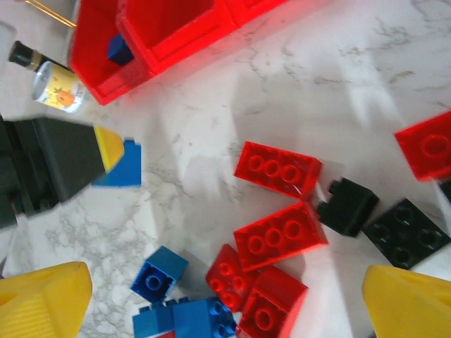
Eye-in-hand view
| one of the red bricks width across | 3.3 centimeters. |
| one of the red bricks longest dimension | 6.7 centimeters. |
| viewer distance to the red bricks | 21.2 centimeters. |
